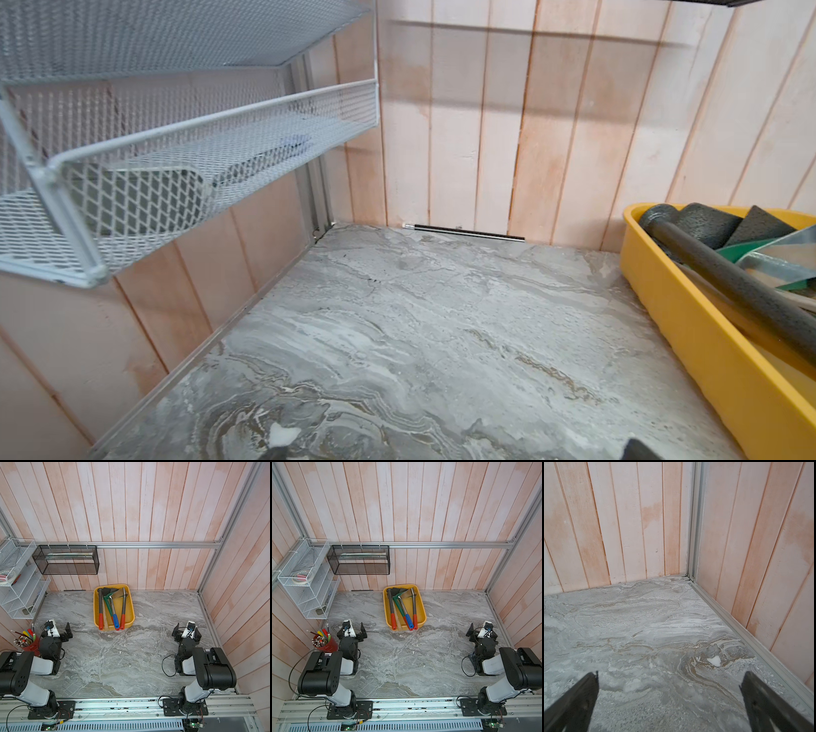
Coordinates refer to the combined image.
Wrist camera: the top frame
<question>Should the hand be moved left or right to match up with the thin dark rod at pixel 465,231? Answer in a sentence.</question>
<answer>Relative to the end effector, the thin dark rod at pixel 465,231 falls on the right.</answer>
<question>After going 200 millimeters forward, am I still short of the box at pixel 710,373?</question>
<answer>no</answer>
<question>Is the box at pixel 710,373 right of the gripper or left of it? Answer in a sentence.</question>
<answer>The box at pixel 710,373 is positioned to the gripper's right.</answer>
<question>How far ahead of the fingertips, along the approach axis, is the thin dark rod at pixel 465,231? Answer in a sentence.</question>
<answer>In the gripper's forward direction, the gap from the tips to the thin dark rod at pixel 465,231 measures 386 millimeters.</answer>
